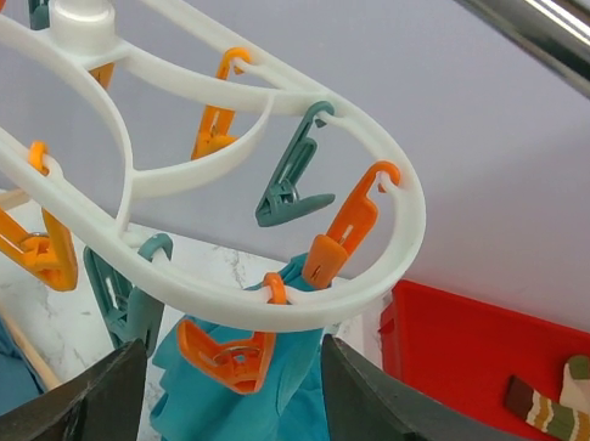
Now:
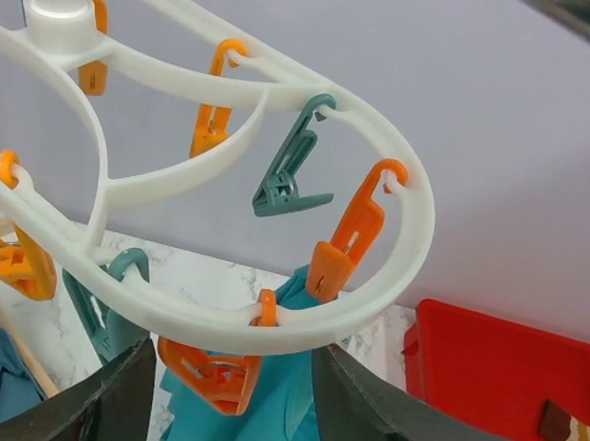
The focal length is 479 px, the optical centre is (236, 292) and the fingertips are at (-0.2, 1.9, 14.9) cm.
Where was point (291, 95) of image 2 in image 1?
[293, 101]
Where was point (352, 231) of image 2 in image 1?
[347, 225]
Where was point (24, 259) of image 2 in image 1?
[50, 249]
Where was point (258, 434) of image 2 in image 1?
[252, 409]
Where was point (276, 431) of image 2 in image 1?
[269, 406]
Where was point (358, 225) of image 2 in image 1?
[353, 219]
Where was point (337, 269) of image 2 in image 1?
[333, 258]
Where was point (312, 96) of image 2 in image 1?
[312, 103]
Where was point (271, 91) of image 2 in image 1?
[276, 97]
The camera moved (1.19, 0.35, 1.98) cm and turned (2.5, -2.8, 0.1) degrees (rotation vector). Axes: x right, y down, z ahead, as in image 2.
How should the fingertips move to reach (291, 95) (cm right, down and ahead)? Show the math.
Match in image 1: (293, 101)
Lens distortion: small
With the camera's turn undone = (293, 101) rotated by (-2.5, 2.8, -0.1) degrees = (315, 123)
Parallax in y = 123 - 95 = 28 px
Pixels from centre = 123 - 292 = -169 px
Depth = (focal length × move down - pixels from centre × move ahead) / parallax = (479 × 0.35 - (-169) × 1.98) / 28 = (167.65 - (-334.62)) / 28 = 502.27 / 28 = 17.9 cm
Right of the camera = (x - centre x) × depth / focal length = (291 - 236) × 17.9 / 479 = 2.1 cm
Down from the camera = (y - centre y) × depth / focal length = (95 - 292) × 17.9 / 479 = -7.4 cm
From the fingertips = (right, down, depth) - fingertips = (2.1, -7.4, 17.9) - (-0.2, 1.9, 14.9) = (2.3, -9.3, 3.0) cm
Between the fingers? no
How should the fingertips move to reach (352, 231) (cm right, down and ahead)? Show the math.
Match in image 1: (347, 225)
Lens distortion: small
With the camera's turn undone = (347, 225) rotated by (-2.5, 2.8, -0.1) degrees = (371, 245)
Parallax in x = 371 - 352 = 19 px
Pixels from centre = 371 - 236 = 135 px
Depth = (focal length × move right - pixels from centre × move ahead) / parallax = (479 × 1.19 - 135 × 1.98) / 19 = (570.01 - 267.3) / 19 = 302.71 / 19 = 15.9 cm
Right of the camera = (x - centre x) × depth / focal length = (352 - 236) × 15.9 / 479 = 3.9 cm
Down from the camera = (y - centre y) × depth / focal length = (231 - 292) × 15.9 / 479 = -2.0 cm
From the fingertips = (right, down, depth) - fingertips = (3.9, -2.0, 15.9) - (-0.2, 1.9, 14.9) = (4.1, -3.9, 1.0) cm
Between the fingers? no
